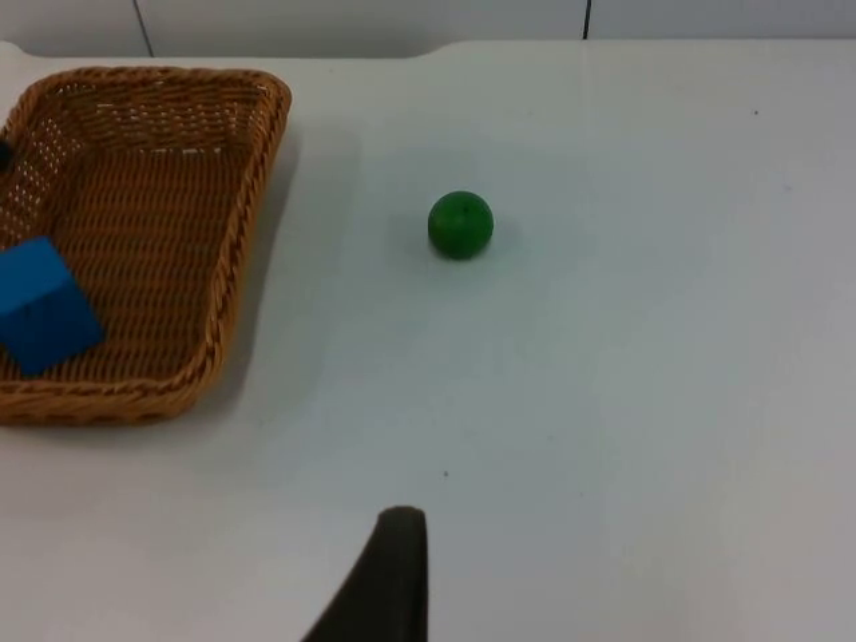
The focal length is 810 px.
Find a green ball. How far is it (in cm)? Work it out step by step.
Location: (459, 220)
Endpoints: (460, 191), (460, 258)
Size in pixels = 258 - 191 = 67 px
Actual size: about 4.5 cm
Distance from the camera = focal length * actual size / size in pixels = 810 * 4.5 / 67 = 54.4 cm
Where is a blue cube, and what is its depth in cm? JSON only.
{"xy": [48, 324], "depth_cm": 46.1}
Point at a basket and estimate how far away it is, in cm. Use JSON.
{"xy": [143, 163], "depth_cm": 60.9}
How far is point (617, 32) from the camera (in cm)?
72.4
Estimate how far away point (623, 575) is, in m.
0.403
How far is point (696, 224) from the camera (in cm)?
56.4
